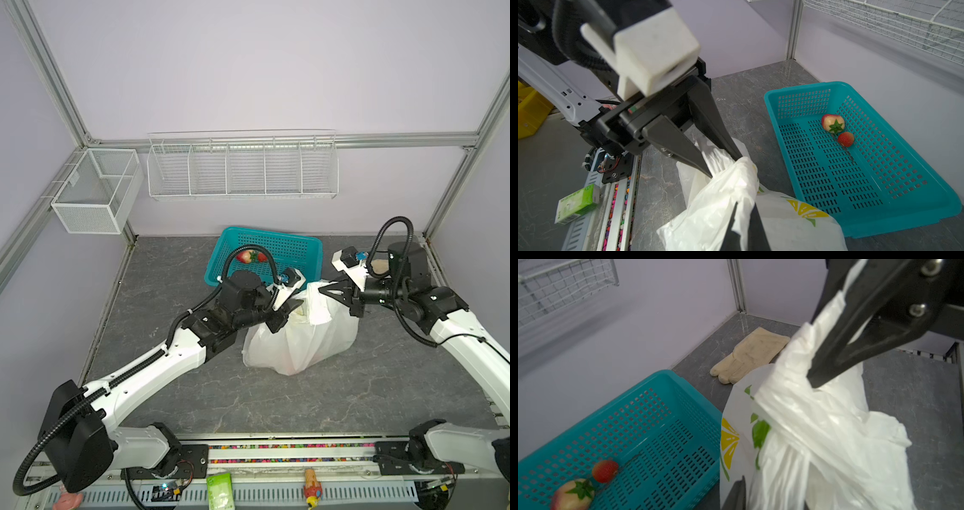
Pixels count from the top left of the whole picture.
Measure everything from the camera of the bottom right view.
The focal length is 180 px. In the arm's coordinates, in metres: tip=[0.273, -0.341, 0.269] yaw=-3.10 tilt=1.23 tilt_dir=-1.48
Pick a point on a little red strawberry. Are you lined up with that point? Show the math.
Little red strawberry: at (605, 470)
Going straight down, the gripper lands at: (759, 492)
Error right in the image ≈ -0.324 m
Error up in the image ≈ 0.106 m
Image right, in the arm's axes = (cos(yaw), sin(yaw)) = (cos(-3.10), sin(-3.10)) = (-0.999, -0.042)
Image up, in the arm's axes = (-sin(yaw), cos(yaw)) = (0.042, -0.999)
Move = error right × image right + error up × image up = -0.324 × (-0.999, -0.042) + 0.106 × (0.042, -0.999) = (0.328, -0.092) m
Goal = tip + move = (0.273, -0.341) + (0.328, -0.092) = (0.601, -0.433) m
Length of the move = √(0.328² + (-0.092)²) = 0.341 m
Lined up (within 0.02 m)? 0.341 ≥ 0.02, so no
